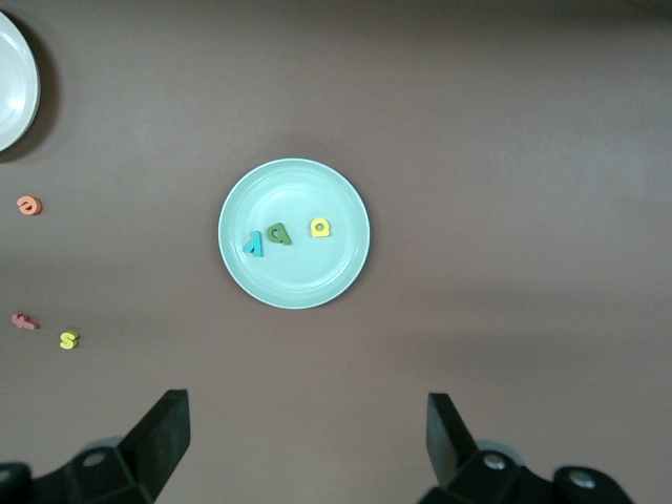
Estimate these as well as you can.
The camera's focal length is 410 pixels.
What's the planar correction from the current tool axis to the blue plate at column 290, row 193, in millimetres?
50 mm to the left, 95 mm up

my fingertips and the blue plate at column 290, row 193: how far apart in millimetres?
~410 mm

